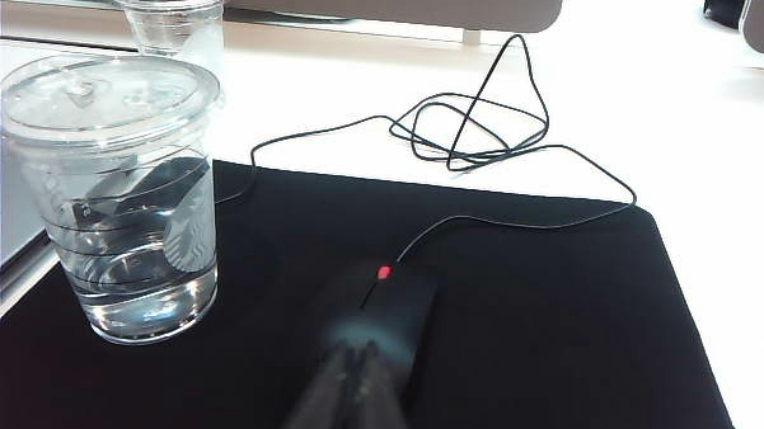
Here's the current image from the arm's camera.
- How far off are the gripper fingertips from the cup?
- about 43.6 centimeters
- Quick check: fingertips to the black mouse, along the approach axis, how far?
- about 13.3 centimeters
